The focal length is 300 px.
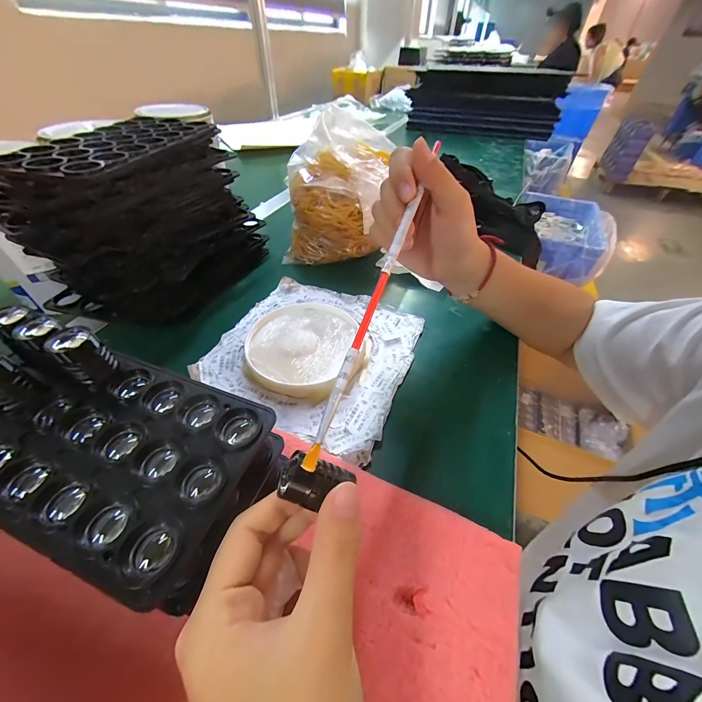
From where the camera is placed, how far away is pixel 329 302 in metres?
0.383

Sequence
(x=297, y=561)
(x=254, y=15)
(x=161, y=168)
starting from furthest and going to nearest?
(x=254, y=15)
(x=161, y=168)
(x=297, y=561)

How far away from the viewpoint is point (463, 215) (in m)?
0.228

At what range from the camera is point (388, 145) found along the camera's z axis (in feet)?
1.434

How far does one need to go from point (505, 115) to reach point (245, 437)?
1308 millimetres

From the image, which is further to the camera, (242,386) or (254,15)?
(254,15)

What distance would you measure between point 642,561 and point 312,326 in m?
0.316

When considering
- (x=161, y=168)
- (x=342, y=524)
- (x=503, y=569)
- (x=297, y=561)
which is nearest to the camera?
(x=342, y=524)

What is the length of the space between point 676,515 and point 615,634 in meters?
0.092

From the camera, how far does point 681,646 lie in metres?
0.173

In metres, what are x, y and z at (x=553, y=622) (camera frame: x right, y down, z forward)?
(0.151, 0.202, 0.224)

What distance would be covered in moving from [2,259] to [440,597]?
494 mm

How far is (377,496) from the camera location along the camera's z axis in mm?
215

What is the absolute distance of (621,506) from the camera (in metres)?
0.254

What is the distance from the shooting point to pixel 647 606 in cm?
18.6

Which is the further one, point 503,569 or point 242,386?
point 242,386

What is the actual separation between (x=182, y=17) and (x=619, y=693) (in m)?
2.472

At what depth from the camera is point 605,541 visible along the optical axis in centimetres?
24.3

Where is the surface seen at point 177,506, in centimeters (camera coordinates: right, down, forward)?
(-8.4, 7.5, 14.6)

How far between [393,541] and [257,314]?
27.5 centimetres

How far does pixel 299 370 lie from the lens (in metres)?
0.289

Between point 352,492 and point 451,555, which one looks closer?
point 352,492

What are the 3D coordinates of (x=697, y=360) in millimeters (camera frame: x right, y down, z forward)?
(272, 7, 236)
